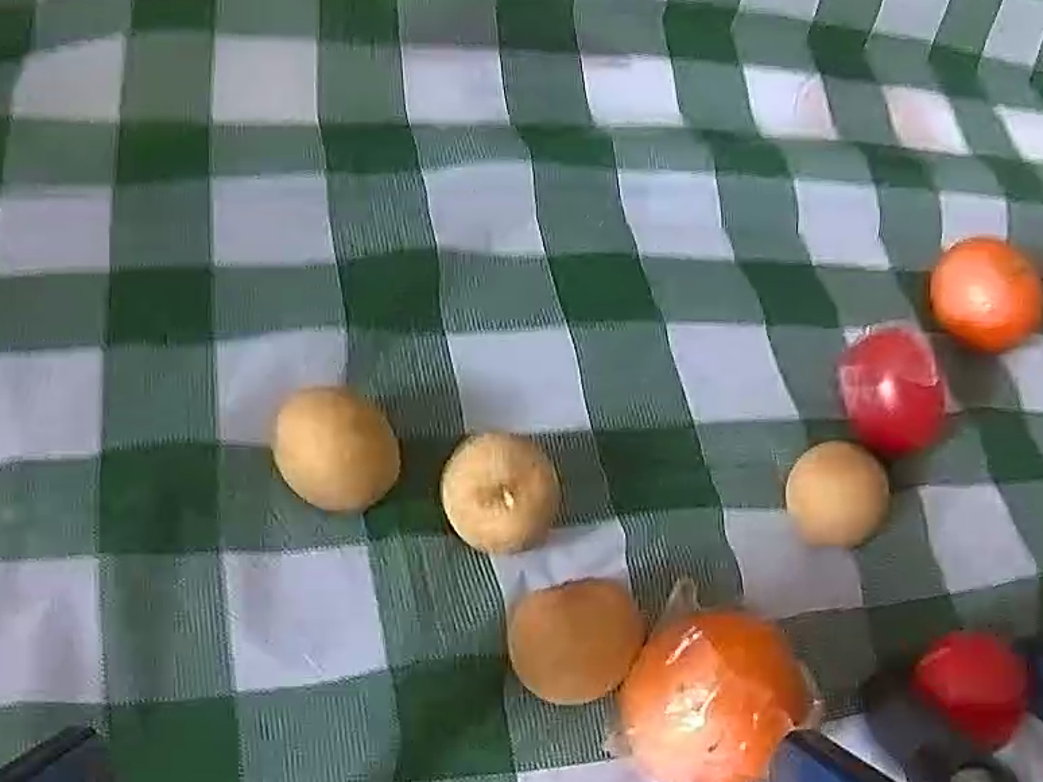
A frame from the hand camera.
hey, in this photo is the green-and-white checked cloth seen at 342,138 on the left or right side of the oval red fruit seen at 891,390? left
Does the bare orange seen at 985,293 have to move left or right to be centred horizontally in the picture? left
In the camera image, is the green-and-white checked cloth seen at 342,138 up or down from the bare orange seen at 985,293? up
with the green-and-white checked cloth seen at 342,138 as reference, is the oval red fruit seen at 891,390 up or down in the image down
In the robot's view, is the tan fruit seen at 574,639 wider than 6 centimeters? no
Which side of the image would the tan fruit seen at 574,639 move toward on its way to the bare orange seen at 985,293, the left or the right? right
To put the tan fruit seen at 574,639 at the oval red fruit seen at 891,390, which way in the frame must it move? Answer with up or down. up
